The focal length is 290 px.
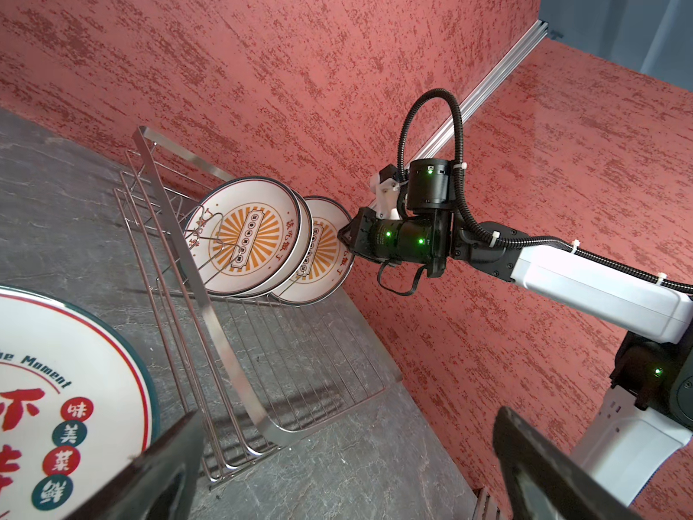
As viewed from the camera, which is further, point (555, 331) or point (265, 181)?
point (555, 331)

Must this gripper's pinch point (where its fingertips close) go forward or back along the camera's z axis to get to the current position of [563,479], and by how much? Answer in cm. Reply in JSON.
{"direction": "back", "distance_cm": 2.9}

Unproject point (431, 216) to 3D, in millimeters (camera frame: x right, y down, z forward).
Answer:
(108, -52, 373)

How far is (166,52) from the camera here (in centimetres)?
44.9

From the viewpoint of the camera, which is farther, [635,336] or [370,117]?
[370,117]

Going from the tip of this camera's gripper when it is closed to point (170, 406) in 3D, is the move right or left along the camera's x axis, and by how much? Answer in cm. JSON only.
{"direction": "left", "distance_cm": 16.7}

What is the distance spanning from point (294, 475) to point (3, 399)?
0.256m

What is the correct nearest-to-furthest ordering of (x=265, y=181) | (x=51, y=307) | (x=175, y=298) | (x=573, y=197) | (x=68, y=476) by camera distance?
(x=68, y=476) < (x=51, y=307) < (x=175, y=298) < (x=265, y=181) < (x=573, y=197)

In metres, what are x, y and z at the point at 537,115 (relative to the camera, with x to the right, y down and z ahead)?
(0.543, -0.382, 0.822)

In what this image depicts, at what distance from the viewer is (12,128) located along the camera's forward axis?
0.366m

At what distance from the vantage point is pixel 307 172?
75.4cm

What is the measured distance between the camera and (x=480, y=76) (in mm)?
870

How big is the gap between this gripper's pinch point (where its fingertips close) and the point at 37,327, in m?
0.270

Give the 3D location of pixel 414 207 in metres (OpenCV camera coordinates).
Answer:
(0.089, -0.064, 0.381)

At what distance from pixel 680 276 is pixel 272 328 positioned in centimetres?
83.5

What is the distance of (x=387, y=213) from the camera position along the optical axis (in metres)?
0.455

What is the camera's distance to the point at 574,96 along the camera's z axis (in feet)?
2.573

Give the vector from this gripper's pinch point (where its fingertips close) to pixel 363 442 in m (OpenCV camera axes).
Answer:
(0.026, 0.218, 0.368)

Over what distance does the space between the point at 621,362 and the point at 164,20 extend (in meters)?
0.751

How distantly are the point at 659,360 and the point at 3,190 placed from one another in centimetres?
71.2

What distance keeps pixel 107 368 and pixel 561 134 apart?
1.027 m

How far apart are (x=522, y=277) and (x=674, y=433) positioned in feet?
0.688

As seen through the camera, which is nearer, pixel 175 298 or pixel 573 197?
pixel 175 298

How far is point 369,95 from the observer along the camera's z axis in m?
0.695

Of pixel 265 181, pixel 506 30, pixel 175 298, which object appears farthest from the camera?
pixel 506 30

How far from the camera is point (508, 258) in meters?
0.343

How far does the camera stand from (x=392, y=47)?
0.641 m
